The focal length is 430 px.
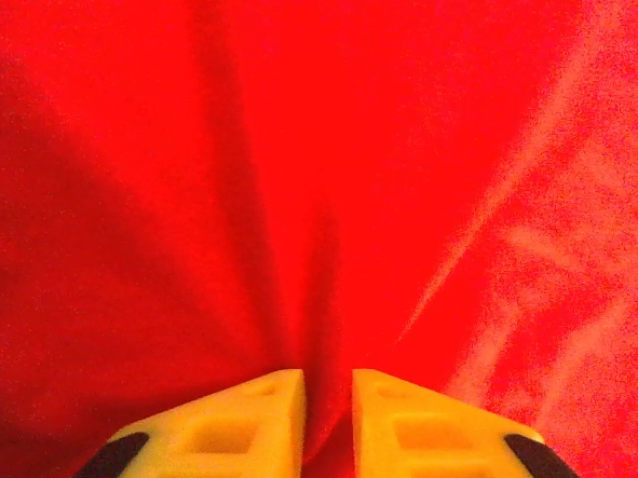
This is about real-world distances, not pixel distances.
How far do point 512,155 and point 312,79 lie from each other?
54 mm

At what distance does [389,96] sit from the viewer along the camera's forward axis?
0.319 ft

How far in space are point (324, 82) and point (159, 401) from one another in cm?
7.5

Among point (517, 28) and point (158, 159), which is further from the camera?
point (517, 28)

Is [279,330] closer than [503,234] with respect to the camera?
Yes

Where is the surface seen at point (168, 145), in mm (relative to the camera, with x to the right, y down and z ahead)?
(-29, -18, 83)

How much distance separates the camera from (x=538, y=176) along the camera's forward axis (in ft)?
0.367

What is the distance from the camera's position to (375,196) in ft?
0.315

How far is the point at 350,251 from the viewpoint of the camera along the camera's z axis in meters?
0.094

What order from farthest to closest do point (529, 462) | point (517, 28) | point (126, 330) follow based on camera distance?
point (517, 28) → point (126, 330) → point (529, 462)

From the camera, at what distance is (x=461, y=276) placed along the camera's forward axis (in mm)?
107

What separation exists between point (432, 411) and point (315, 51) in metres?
0.076

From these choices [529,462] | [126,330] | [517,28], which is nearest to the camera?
[529,462]

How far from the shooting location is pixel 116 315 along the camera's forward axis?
7.9 centimetres

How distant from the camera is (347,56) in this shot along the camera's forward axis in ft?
0.311

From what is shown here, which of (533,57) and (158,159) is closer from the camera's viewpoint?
(158,159)

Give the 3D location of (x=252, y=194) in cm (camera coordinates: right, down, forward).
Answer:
(-1.4, -0.9, 8.9)

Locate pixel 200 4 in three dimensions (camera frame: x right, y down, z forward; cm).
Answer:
(-2.3, -4.6, 8.1)

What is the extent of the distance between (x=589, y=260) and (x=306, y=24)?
9.8 centimetres

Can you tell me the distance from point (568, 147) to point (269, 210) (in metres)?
0.084

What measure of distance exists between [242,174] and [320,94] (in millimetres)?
25

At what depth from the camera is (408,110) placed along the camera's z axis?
98mm

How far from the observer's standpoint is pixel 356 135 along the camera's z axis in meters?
0.096
